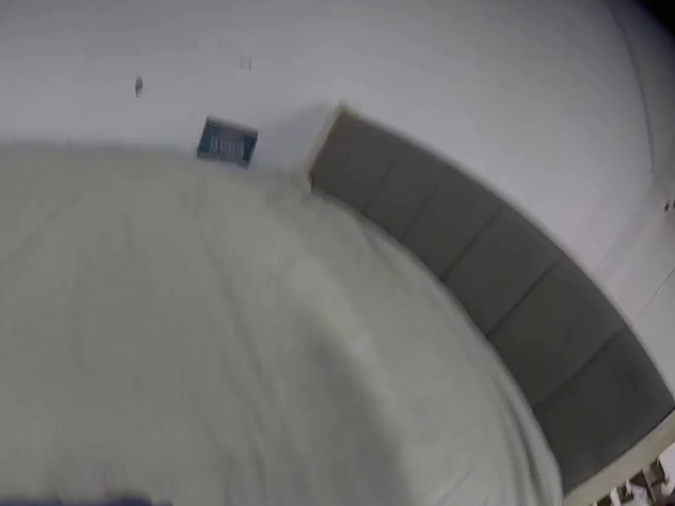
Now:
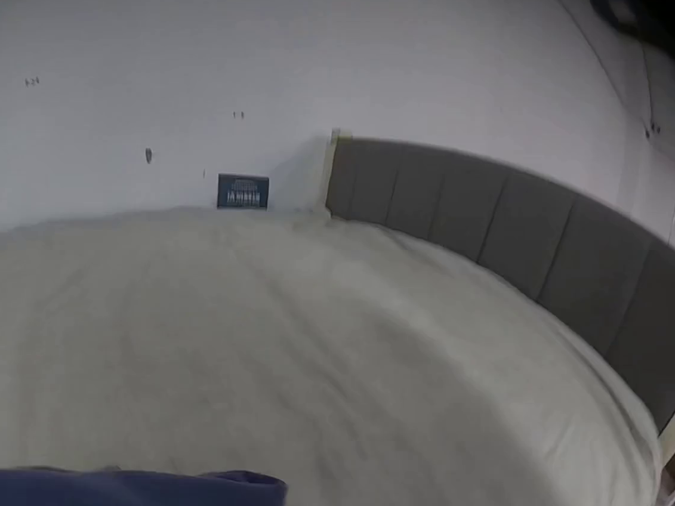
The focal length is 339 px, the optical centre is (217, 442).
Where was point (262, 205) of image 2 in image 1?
[244, 162]
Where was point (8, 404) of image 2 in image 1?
out of view
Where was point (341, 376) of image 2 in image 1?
[264, 404]
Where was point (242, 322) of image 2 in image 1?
[186, 327]
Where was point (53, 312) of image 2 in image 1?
[3, 284]
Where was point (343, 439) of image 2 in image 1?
[250, 473]
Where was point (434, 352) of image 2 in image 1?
[362, 383]
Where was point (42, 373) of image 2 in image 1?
out of view
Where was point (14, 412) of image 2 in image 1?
out of view
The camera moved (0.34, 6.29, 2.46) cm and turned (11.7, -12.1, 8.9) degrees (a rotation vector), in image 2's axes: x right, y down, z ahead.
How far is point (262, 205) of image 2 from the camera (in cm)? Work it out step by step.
In image 1: (244, 162)
Lens distortion: too large to triangulate
Depth ≈ 94.1 cm
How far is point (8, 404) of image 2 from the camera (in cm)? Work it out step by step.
In image 1: out of view, so can't triangulate
Depth ≈ 19.2 cm
